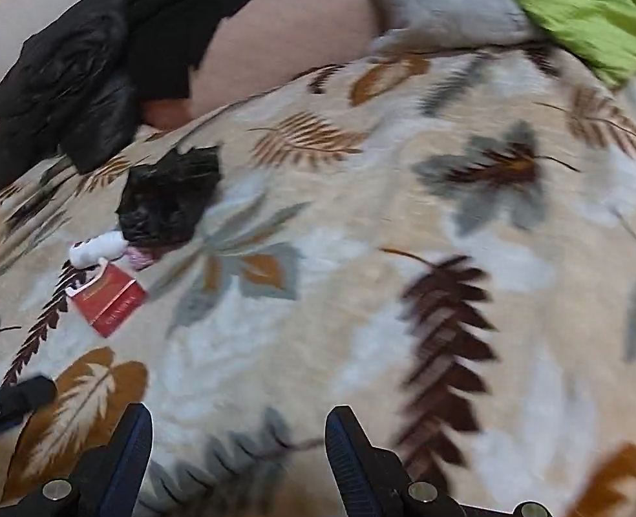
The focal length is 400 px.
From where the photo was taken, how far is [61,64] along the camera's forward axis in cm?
56.0

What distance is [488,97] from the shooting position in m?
0.407

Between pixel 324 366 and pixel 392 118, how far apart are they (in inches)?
11.28

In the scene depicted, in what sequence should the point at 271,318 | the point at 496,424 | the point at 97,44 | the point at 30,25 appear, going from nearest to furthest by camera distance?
1. the point at 496,424
2. the point at 271,318
3. the point at 97,44
4. the point at 30,25

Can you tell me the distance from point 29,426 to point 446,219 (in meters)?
0.373

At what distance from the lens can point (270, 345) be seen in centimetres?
25.0

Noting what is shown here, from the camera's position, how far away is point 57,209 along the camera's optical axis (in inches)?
21.12

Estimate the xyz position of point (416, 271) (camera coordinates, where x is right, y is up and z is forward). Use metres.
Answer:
(0.066, -0.008, 0.259)

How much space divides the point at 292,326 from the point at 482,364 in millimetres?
123

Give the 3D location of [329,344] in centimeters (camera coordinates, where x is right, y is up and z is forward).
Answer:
(0.7, -5.1, 23.7)

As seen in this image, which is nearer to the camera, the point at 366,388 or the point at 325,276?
the point at 366,388

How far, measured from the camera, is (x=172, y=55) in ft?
1.994

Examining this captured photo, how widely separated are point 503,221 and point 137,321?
0.980 feet

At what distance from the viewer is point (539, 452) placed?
15.7 centimetres

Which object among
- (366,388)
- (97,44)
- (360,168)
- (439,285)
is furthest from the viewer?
(97,44)

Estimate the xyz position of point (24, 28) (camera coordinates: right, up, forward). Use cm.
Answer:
(-67.8, 62.3, 66.9)

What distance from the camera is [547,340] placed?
19.4cm

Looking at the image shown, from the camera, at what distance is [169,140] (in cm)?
59.7

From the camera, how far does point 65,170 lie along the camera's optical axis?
610mm

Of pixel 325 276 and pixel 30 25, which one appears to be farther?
pixel 30 25

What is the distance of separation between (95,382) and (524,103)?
0.505 metres

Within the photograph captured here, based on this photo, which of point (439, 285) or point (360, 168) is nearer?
point (439, 285)

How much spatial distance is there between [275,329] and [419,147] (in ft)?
0.691
